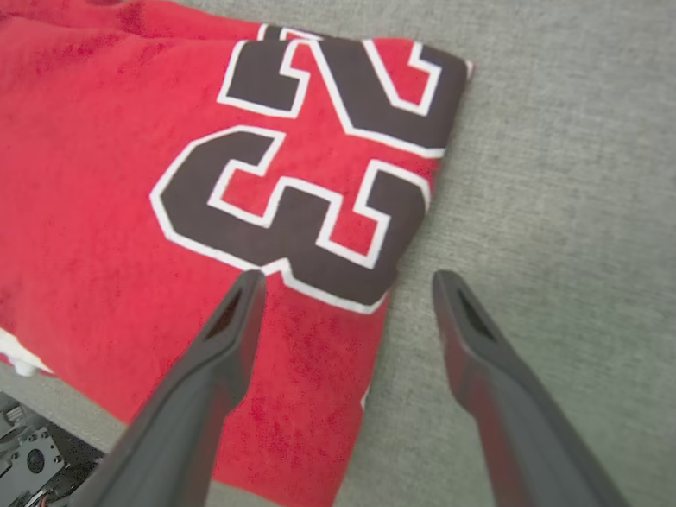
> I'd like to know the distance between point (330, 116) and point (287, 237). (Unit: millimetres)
About 40 millimetres.
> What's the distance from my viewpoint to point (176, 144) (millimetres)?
About 139 millimetres.
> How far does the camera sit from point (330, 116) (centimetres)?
About 13.0 centimetres.
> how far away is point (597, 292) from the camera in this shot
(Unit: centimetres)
About 12.4 centimetres.
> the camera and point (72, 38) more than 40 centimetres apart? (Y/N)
N.
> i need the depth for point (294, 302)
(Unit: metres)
About 0.125 metres.
